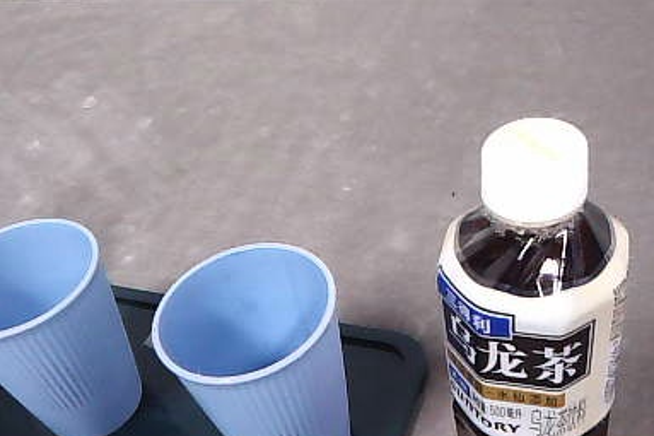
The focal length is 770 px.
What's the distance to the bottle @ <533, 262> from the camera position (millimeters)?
230 millimeters

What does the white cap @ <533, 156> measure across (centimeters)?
3 centimeters

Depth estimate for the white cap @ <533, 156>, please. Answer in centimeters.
22 centimeters

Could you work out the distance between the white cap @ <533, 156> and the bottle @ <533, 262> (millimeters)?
32 millimeters

